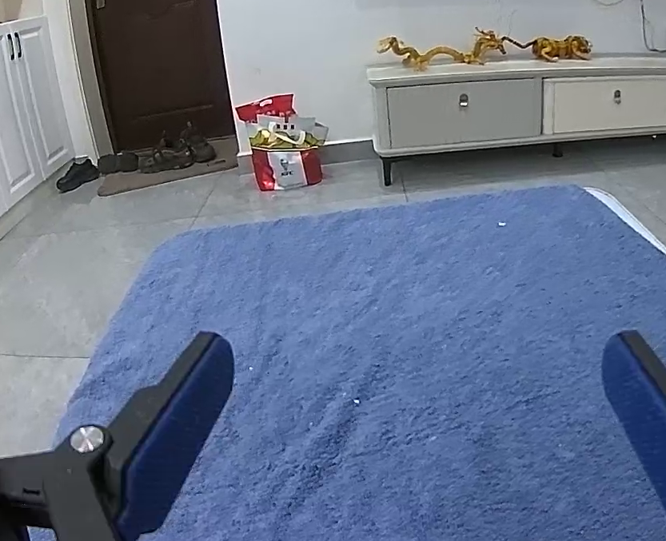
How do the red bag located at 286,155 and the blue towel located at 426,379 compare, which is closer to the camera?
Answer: the blue towel
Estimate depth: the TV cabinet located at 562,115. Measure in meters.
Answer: 1.65 meters
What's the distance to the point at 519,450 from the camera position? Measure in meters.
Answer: 0.29 meters
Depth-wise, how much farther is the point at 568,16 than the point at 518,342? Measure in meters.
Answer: 1.31 meters
